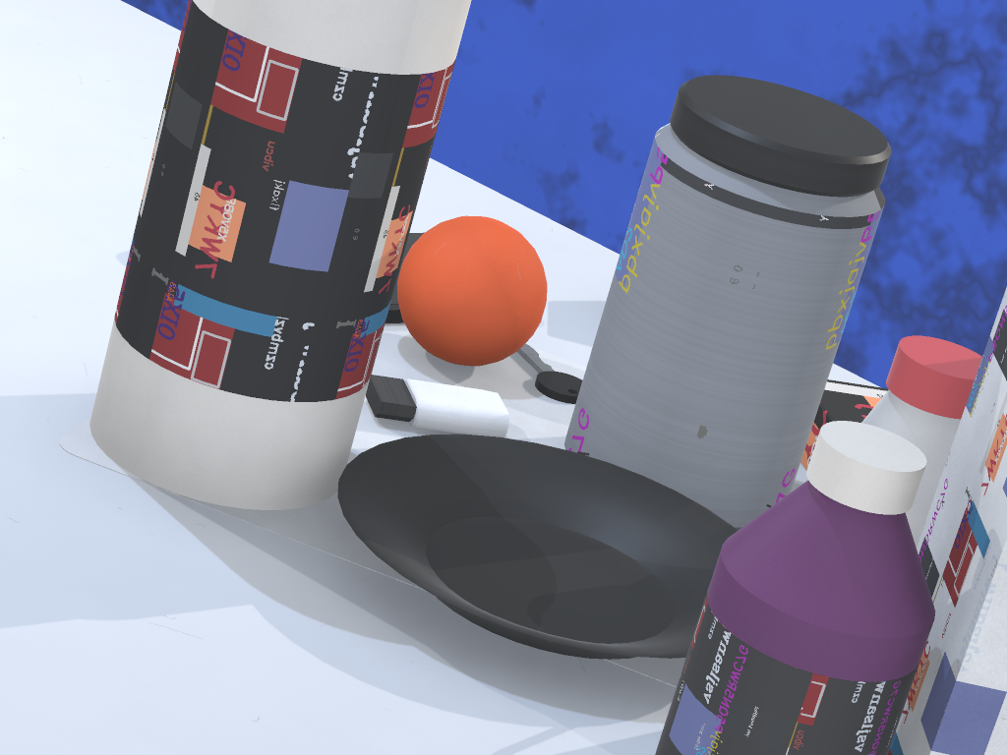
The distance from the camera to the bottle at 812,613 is 85.5 centimeters.
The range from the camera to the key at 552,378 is 122.2 centimeters.
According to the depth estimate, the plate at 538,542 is 108.1 centimeters from the camera.
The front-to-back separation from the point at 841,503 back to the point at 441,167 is 56.7 centimeters.
